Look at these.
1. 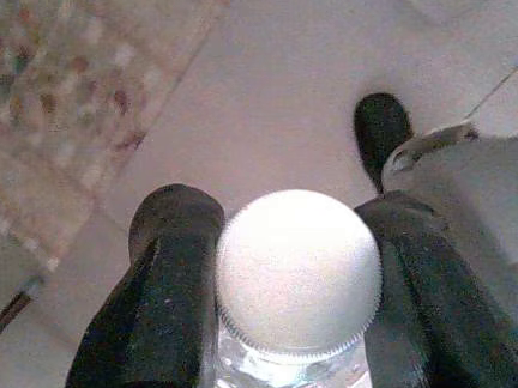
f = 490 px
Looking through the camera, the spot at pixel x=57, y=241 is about 0.76 m away.
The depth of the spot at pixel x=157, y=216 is 0.09 m.
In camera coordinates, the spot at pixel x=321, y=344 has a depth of 0.08 m.
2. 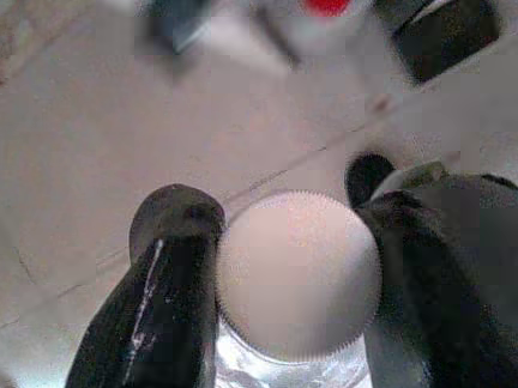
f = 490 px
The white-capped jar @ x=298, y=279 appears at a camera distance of 0.08 m.
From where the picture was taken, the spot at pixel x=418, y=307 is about 0.07 m away.
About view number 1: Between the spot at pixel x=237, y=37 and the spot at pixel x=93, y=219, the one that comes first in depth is the spot at pixel x=237, y=37.
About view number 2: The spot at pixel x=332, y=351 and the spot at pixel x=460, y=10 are 0.57 m apart.
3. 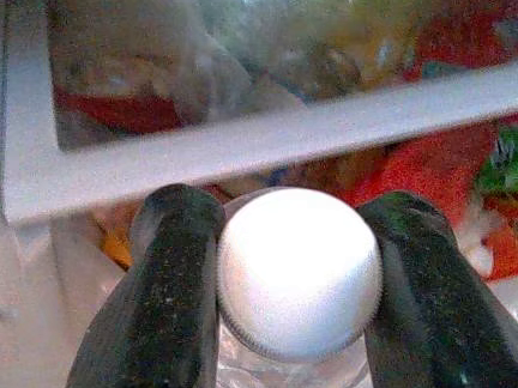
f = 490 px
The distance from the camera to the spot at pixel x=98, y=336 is 0.06 m.
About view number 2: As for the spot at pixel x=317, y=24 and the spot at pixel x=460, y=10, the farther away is the spot at pixel x=460, y=10.
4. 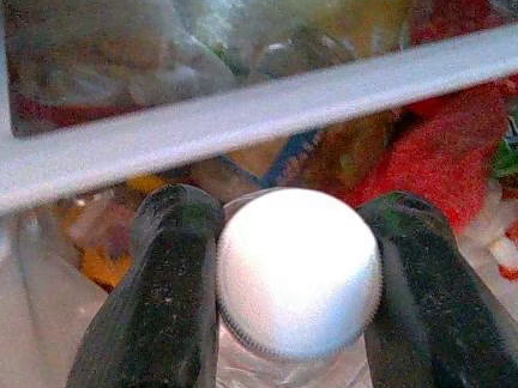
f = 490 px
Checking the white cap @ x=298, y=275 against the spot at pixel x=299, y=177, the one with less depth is the white cap @ x=298, y=275.
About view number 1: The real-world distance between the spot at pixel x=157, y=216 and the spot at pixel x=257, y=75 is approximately 0.58 m.
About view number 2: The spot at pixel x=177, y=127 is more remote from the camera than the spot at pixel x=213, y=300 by 0.57 m.
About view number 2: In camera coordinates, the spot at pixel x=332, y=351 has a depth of 0.08 m.
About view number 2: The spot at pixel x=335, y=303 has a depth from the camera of 0.08 m.
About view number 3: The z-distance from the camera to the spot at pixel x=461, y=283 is 0.07 m.
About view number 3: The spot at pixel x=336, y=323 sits 0.08 m from the camera.
